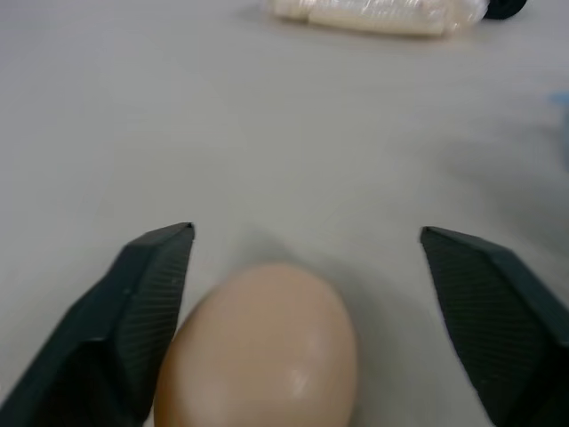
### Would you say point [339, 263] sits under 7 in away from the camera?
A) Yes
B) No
A

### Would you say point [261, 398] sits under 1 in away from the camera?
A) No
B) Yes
A

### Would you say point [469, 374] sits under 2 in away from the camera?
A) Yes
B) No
B

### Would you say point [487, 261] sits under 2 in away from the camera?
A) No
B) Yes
A

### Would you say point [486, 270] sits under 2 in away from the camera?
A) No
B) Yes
A

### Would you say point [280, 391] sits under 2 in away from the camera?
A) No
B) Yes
A

